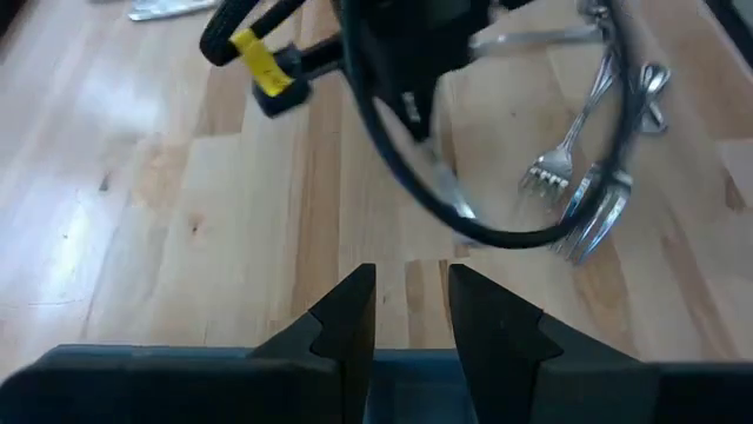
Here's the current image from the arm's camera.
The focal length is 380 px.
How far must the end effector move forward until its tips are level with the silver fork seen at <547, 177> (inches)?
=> 6.5 in.
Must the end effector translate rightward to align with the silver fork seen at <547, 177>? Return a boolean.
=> True
